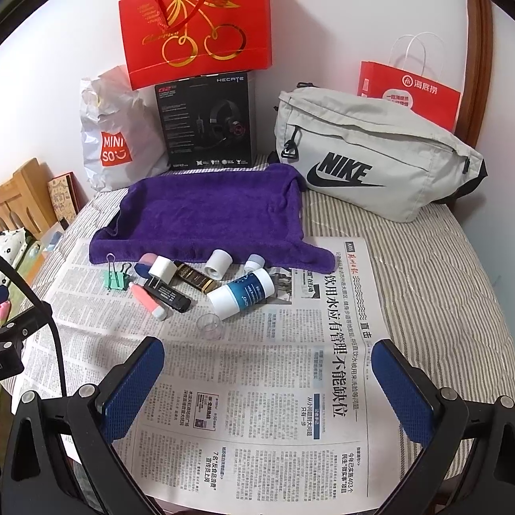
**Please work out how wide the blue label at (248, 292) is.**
3.3 centimeters.

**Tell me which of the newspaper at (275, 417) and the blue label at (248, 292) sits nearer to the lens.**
The newspaper.

